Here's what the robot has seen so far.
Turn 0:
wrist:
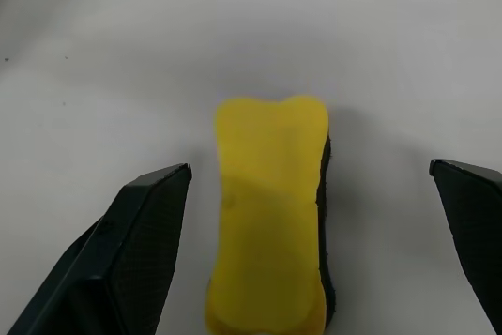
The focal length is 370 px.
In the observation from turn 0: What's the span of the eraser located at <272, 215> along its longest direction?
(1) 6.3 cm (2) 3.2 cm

(1)

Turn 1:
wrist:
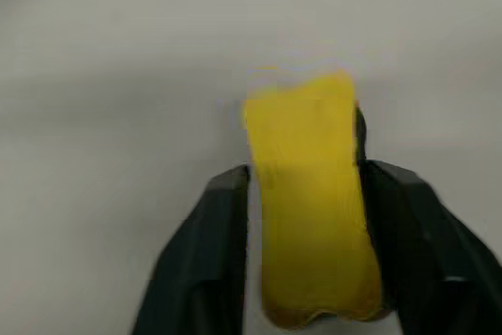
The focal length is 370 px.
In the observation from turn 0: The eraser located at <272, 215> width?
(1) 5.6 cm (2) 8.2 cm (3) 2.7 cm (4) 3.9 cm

(3)

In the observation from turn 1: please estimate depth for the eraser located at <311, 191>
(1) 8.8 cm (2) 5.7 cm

(1)

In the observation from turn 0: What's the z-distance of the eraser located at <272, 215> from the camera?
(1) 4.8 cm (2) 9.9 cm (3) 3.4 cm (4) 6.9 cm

(2)

